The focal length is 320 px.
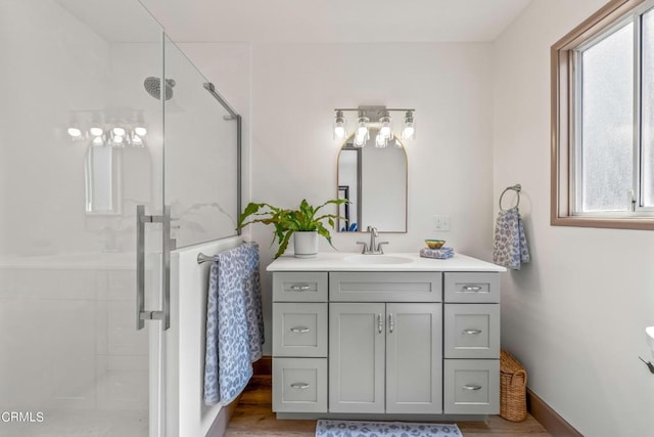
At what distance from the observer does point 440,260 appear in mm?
1937

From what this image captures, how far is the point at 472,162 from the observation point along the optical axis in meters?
2.30

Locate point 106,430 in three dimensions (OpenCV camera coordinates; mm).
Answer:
(-615, 590, 896)

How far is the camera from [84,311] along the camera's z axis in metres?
0.81

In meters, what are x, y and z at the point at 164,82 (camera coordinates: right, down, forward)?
(-0.60, -0.50, 1.17)

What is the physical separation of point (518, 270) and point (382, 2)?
1.79 metres

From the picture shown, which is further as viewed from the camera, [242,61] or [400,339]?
[242,61]

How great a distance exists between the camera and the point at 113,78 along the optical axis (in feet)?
2.90

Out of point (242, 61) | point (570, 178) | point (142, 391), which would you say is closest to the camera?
point (142, 391)

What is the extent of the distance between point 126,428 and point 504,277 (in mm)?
2182

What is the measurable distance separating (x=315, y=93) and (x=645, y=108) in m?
1.75

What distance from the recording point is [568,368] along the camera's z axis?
1589mm

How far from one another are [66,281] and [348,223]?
174cm

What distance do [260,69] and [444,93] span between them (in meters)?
1.32

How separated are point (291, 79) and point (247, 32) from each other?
400 millimetres

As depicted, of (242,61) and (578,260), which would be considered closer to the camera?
(578,260)

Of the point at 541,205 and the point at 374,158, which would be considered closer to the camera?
the point at 541,205

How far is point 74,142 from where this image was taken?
74 centimetres

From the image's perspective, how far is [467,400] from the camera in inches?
66.5

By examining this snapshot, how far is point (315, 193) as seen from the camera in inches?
91.0

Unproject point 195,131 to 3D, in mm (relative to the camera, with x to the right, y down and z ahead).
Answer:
(-611, -404, 1492)

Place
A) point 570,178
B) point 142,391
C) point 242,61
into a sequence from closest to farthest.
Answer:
point 142,391
point 570,178
point 242,61

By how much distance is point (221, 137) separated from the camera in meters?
1.88
